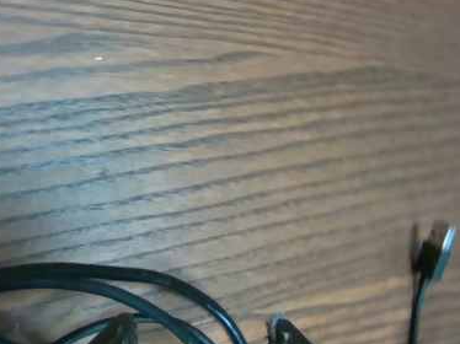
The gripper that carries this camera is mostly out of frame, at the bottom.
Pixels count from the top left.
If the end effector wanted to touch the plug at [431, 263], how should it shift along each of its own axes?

Move the gripper 120 millimetres to the right, 54 millimetres down and 106 millimetres forward.

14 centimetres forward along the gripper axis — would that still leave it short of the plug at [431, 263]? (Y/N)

N

